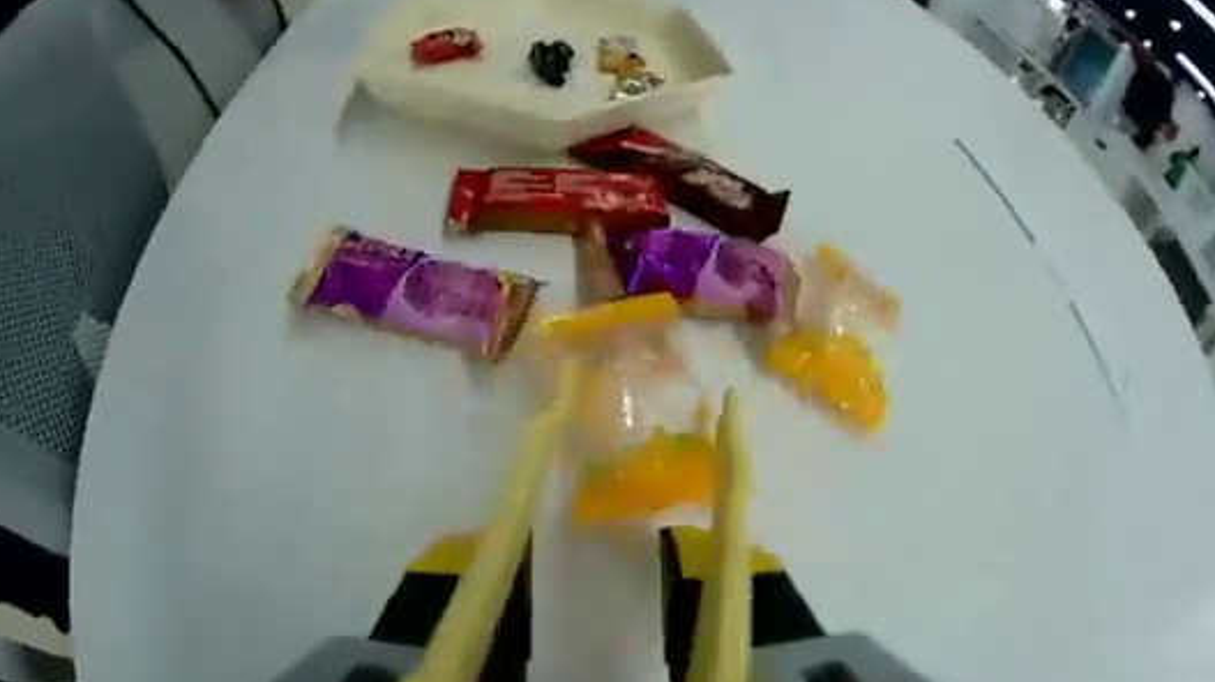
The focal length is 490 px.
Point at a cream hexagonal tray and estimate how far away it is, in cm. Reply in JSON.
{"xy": [420, 95], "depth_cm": 19.7}
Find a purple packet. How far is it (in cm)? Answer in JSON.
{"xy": [365, 279], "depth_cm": 14.7}
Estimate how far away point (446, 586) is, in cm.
7.9
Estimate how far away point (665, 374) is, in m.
0.160
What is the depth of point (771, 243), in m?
0.204
